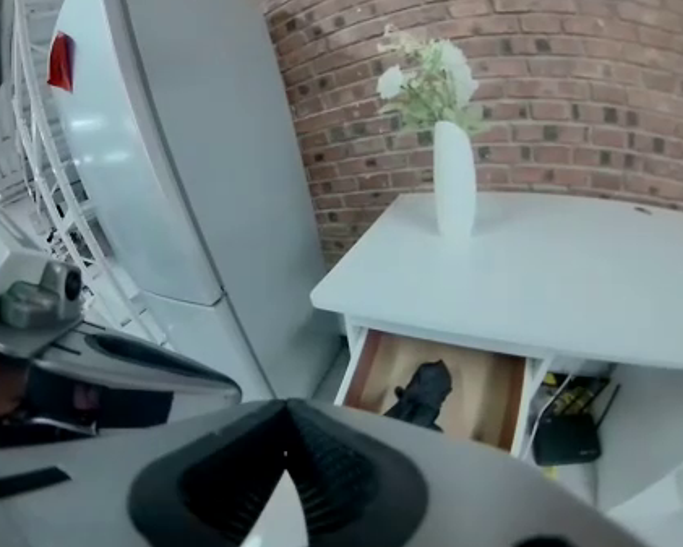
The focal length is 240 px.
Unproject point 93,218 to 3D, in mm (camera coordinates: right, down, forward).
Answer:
(-857, -205, 580)

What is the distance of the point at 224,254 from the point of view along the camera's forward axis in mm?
531

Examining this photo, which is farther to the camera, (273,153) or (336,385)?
(336,385)

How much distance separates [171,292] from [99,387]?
2.003 ft

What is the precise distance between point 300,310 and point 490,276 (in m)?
0.652

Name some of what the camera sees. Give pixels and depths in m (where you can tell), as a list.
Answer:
- black box [571,426]
- drawer [492,403]: 0.404 m

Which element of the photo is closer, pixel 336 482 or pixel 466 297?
pixel 336 482

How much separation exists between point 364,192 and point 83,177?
950 millimetres

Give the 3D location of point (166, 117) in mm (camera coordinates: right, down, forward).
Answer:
(-328, -314, 354)

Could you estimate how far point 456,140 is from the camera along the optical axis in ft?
1.237

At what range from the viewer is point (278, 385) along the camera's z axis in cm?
76.5

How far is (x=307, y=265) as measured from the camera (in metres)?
0.890

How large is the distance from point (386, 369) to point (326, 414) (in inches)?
18.01

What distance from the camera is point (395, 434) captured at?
0.075 meters

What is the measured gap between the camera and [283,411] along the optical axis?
0.093 m

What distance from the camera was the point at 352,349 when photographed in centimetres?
46.2

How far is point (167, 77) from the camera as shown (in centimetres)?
33.7

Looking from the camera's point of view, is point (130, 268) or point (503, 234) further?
point (130, 268)
